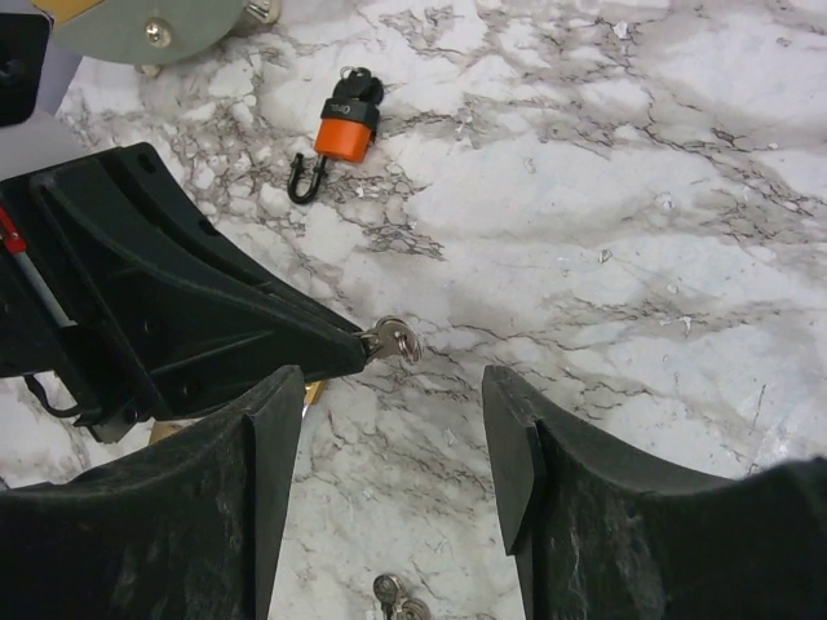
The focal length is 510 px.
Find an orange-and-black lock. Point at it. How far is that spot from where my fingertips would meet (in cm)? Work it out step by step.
Where the fingertips would meet: at (392, 375), depth ≈ 14.9 cm
Orange-and-black lock: at (345, 136), depth ≈ 37.6 cm
Forward = object depth - fingertip depth = 37.6 - 14.9 = 22.7 cm
Right of the fingertips ≈ -4.5 cm
Down from the fingertips ≈ -14.9 cm
Total distance = √(forward² + right² + down²) = √(22.7² + (-4.5)² + (-14.9)²) = 27.5 cm
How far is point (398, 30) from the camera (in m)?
0.401
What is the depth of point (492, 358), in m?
0.317
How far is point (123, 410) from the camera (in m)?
0.189
